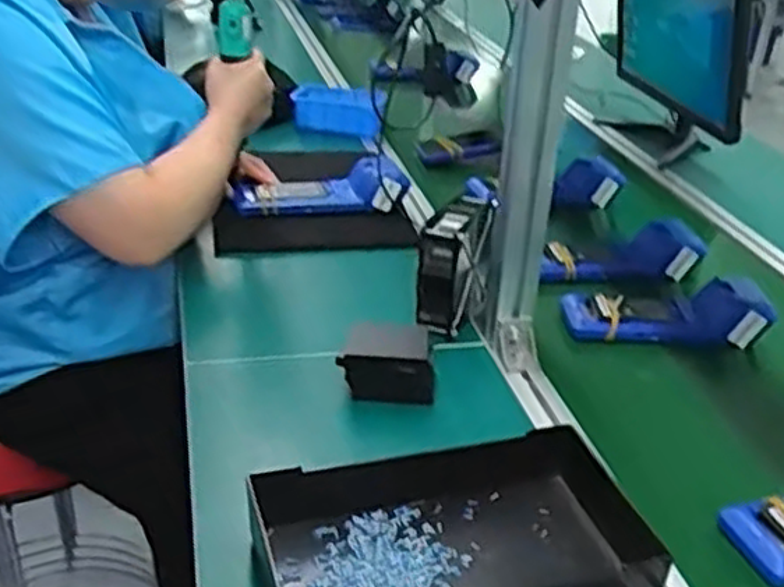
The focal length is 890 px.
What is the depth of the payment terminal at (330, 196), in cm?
114.4
